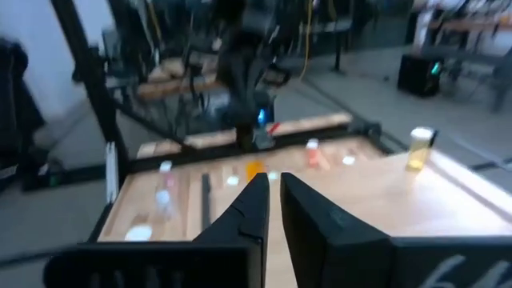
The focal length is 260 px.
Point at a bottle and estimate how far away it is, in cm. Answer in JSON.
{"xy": [422, 134], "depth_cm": 38.6}
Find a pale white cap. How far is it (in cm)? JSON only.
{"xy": [312, 145], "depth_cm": 78.3}
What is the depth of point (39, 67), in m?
3.469
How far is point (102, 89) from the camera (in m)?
0.642
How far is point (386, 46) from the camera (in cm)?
492.5
